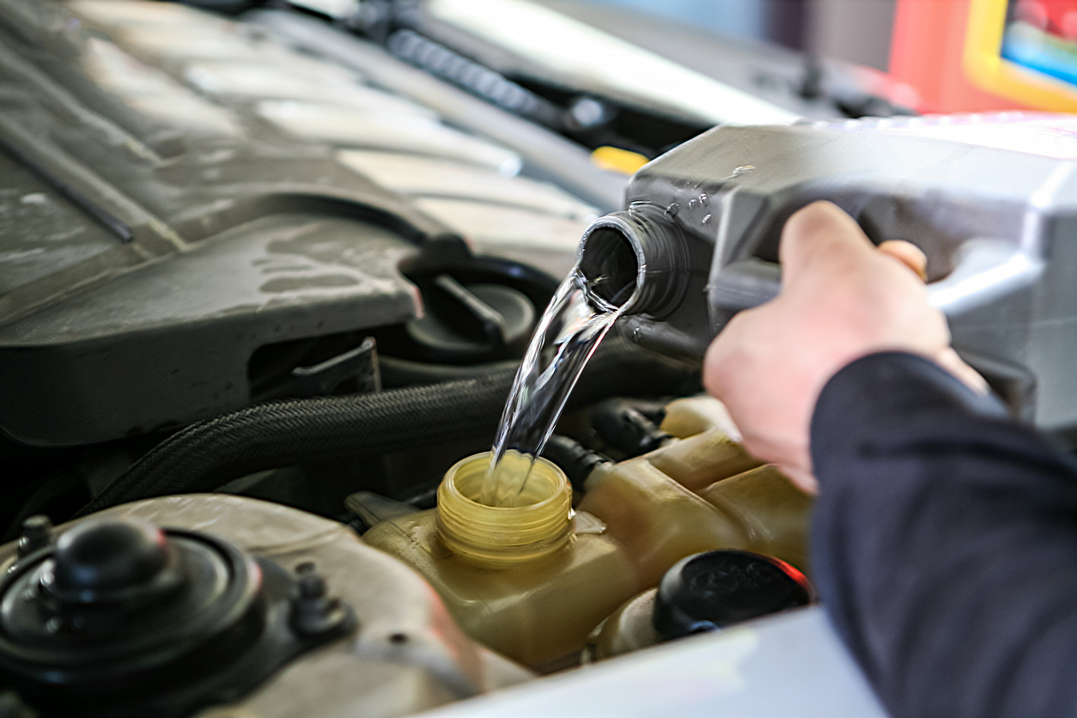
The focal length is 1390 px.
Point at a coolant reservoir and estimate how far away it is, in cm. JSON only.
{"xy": [514, 563], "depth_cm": 61.3}
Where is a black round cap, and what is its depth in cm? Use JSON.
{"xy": [725, 591], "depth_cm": 56.9}
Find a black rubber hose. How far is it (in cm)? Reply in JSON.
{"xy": [365, 426], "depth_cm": 69.0}
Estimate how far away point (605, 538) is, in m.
0.644
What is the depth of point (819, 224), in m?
0.539
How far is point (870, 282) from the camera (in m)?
0.501
